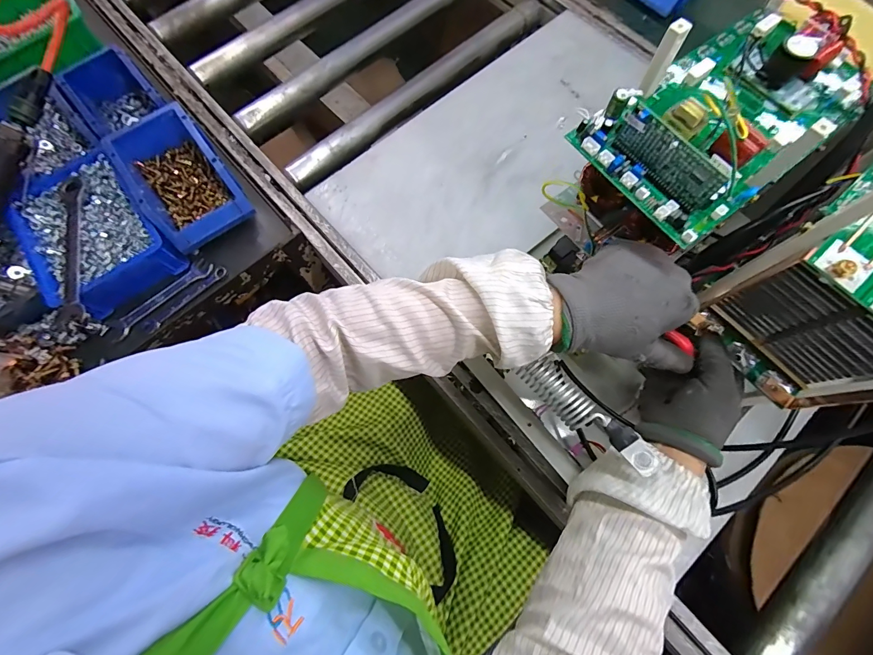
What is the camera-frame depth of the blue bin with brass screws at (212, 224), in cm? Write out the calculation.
Edge pixels: (137, 123), (218, 237)
True size parallel to the image plane ≈ 19.6 cm
Apparent size = sqrt((218 - 137)^2 + (237 - 123)^2) = 140 px
Focal length ≈ 370 px
Distance from the camera = focal length * true size / apparent size = 370 * 19.6 / 140 = 51.8 cm
